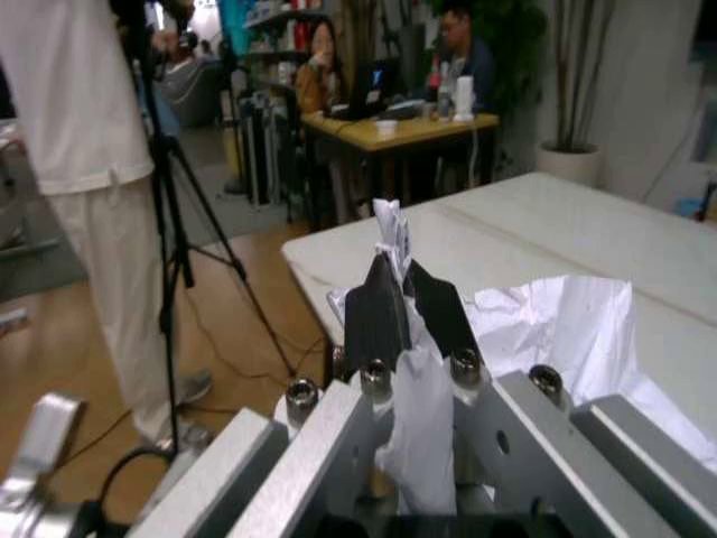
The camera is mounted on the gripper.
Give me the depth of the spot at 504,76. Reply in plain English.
The depth is 8.6 feet.
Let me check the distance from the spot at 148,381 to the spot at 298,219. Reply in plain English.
It's about 6.8 feet.
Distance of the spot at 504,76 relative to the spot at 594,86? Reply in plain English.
1.9 feet
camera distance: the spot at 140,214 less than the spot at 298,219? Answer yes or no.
yes
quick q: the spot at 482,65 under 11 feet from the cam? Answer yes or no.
yes
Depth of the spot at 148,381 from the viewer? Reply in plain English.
4.0 feet from the camera.
